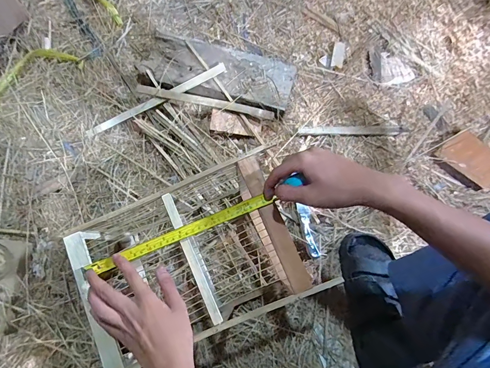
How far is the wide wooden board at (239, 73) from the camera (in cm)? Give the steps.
Edge pixels: (136, 65), (288, 103)
True size ~ 38.6 cm
Apparent size = sqrt((288 - 136)**2 + (103 - 65)**2) = 157 px
Focal length ~ 300 px
Distance from the camera = focal length * true size / apparent size = 300 * 38.6 / 157 = 73.8 cm
